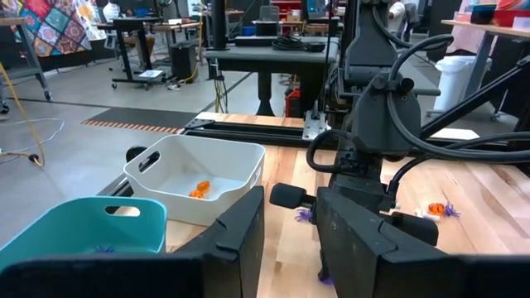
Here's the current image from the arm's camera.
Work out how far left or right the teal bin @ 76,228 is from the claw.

Left 254 mm

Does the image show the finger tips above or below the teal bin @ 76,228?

Above

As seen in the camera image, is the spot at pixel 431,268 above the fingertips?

No

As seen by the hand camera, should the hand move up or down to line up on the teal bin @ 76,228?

Down

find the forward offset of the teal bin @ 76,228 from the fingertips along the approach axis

187 mm

